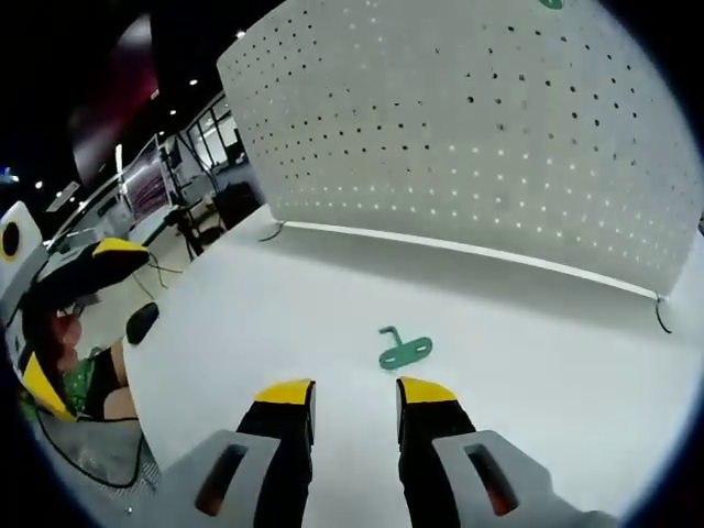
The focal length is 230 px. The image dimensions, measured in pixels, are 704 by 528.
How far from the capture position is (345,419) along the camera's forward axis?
0.505 feet

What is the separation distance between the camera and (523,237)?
209 millimetres

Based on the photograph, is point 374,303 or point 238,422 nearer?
point 238,422

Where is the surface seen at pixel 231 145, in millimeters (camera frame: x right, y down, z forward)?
(-1537, -1560, 2258)

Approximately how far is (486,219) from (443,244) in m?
0.072

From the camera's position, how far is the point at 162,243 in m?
3.075

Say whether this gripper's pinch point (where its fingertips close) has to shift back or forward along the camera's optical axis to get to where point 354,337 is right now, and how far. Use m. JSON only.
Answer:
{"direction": "forward", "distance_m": 0.086}

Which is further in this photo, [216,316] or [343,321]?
[216,316]

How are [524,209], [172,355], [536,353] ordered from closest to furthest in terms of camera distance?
[536,353], [524,209], [172,355]

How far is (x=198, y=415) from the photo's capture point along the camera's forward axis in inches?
6.59

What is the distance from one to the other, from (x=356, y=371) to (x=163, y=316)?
1.249 feet

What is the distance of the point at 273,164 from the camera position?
1.120ft

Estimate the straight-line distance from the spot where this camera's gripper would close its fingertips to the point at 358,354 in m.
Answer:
0.073

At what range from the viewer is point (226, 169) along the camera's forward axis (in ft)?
7.559

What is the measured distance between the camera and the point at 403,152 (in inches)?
8.88

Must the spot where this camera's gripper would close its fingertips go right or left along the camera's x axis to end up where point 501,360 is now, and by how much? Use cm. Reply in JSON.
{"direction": "right", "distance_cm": 10.9}

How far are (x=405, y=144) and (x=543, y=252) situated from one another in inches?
7.81

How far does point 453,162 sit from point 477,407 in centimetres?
22.4

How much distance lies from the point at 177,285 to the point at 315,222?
1.076ft

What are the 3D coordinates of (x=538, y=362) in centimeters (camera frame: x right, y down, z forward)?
(15.4, 7.7, 14.1)

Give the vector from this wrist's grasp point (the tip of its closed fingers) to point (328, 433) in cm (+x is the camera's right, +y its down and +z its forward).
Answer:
(-3.3, 6.9, 1.9)

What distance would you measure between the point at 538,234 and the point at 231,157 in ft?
10.171

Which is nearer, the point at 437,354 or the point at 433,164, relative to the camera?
the point at 437,354

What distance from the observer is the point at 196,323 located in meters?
0.279

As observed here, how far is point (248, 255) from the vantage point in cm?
38.8

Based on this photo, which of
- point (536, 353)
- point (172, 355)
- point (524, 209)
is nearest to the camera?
point (536, 353)

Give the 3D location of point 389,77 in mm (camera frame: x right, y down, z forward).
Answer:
(34, -194, 170)
